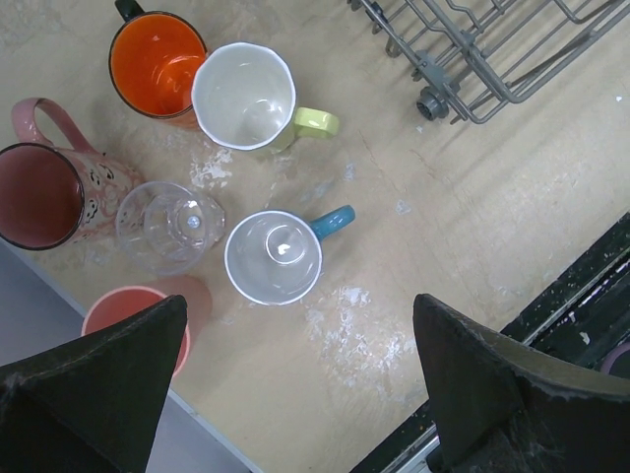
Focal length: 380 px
Compared with the spot now at the image centre, does the mug @ <62, 194> slip out of the picture later or earlier when the camera turns left? Later
To carry the orange cup @ <158, 51> over to the mug @ <62, 194>, should the arm head toward the right side of the frame? No
After applying np.flipud to the image, which would appear higher, the orange cup @ <158, 51> or the mug @ <62, 194>? The mug
